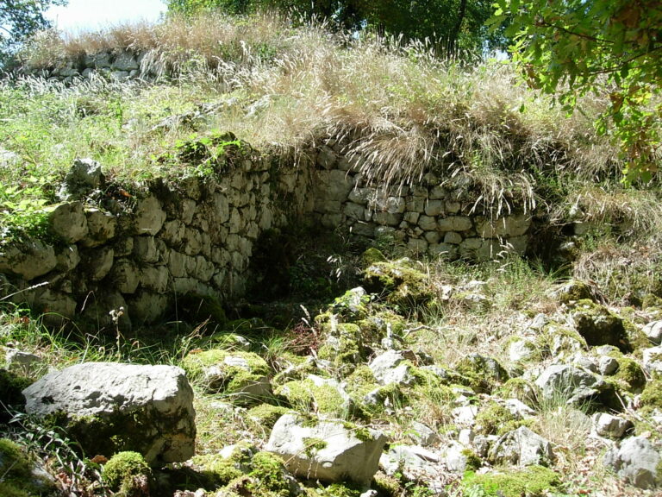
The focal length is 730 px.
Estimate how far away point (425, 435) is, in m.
3.640
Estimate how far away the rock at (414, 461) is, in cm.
378.0
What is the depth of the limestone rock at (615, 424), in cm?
412.0
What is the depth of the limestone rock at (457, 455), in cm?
340.0
